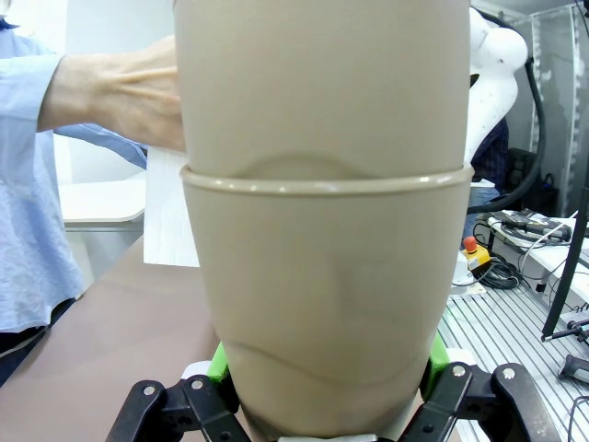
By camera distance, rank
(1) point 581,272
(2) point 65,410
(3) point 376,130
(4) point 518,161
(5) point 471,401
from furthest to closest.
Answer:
(4) point 518,161
(1) point 581,272
(2) point 65,410
(5) point 471,401
(3) point 376,130

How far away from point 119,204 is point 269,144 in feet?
4.241

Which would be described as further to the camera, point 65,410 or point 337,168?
point 65,410

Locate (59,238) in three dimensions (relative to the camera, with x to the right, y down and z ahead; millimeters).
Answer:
(-422, 19, 491)

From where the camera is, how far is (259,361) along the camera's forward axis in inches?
3.24

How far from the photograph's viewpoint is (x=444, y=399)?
0.080 m

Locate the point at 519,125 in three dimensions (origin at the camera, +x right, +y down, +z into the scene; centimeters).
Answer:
(257.7, -118.0, 311.9)

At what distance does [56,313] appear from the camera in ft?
1.589

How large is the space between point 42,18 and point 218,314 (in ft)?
6.979

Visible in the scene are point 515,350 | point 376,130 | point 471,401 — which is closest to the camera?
point 376,130

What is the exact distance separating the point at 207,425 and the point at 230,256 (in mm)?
50

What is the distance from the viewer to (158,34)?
2586 mm

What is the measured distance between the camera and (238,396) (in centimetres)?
9.9

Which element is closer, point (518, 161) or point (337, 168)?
point (337, 168)

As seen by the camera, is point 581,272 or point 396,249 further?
point 581,272

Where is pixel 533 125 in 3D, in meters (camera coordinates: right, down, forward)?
(2.601, -1.122, 2.886)

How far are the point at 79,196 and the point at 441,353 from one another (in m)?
1.579

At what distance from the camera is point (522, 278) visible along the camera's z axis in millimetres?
845

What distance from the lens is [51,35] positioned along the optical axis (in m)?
1.268

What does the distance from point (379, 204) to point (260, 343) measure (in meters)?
0.045

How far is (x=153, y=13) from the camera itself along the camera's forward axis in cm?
239.8

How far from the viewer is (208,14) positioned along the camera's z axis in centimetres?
5.5

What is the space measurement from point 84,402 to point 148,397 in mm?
359
